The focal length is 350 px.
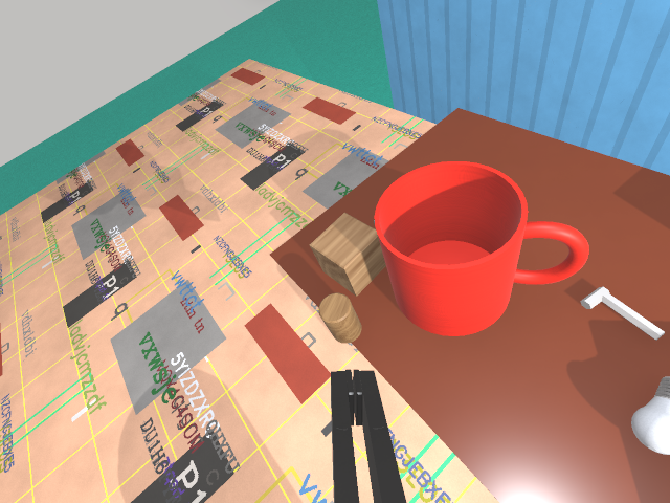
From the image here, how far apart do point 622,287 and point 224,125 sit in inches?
20.97

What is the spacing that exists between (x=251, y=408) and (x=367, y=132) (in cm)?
33.2

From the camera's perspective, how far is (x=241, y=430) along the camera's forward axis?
0.255 meters

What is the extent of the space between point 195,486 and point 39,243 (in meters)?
0.437

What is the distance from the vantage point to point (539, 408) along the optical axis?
0.213m

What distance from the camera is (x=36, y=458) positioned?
28.7 centimetres

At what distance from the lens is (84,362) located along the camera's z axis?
335mm

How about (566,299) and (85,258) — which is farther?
(85,258)

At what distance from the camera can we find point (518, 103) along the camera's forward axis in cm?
71.1

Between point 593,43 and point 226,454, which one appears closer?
point 226,454

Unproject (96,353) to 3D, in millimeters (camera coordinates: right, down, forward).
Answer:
(-229, 98, 337)

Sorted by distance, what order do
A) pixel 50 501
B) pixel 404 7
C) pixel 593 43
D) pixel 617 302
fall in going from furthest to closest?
pixel 404 7, pixel 593 43, pixel 50 501, pixel 617 302

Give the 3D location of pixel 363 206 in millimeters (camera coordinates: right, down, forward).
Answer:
(29, -45, 357)

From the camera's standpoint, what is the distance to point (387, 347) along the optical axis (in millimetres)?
262

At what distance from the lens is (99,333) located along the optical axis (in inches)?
13.85

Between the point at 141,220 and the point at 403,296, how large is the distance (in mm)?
372

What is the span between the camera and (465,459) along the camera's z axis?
207mm
